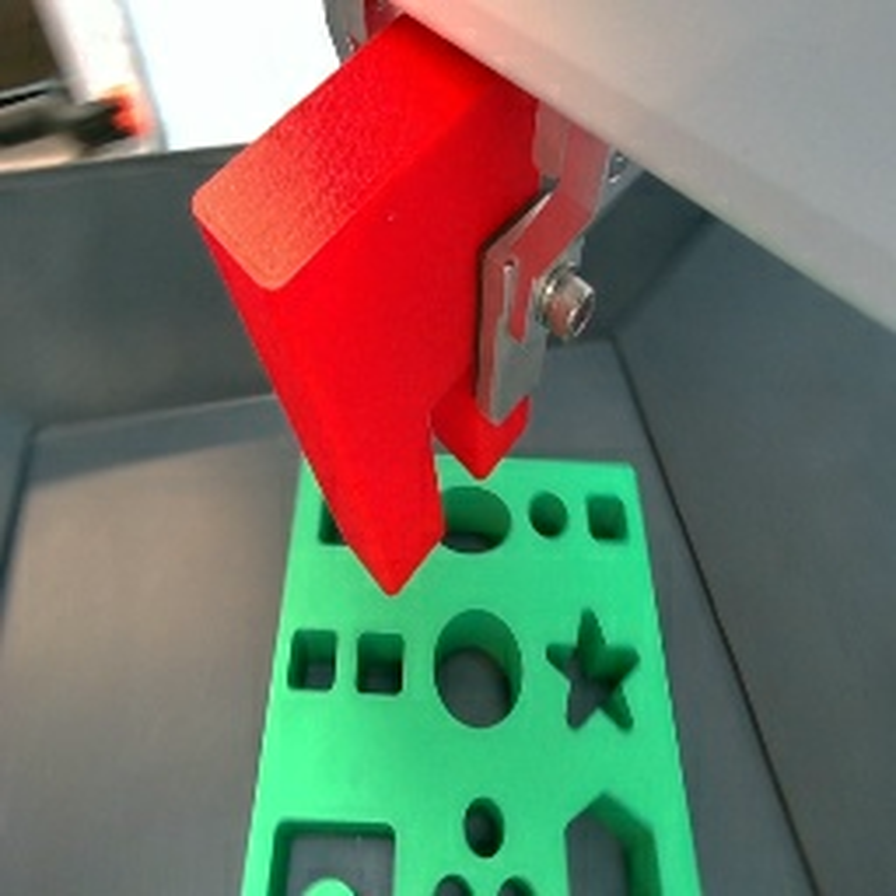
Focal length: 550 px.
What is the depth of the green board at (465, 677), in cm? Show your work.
Physical span ≈ 22.5 cm
Edges: (274, 677), (663, 677)
Apparent span = 663 − 274 = 389 px
Depth = focal length × physical span / apparent span = 550 × 22.5 / 389 = 31.8 cm
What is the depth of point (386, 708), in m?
0.304
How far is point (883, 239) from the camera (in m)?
0.061
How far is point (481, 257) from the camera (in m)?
0.121
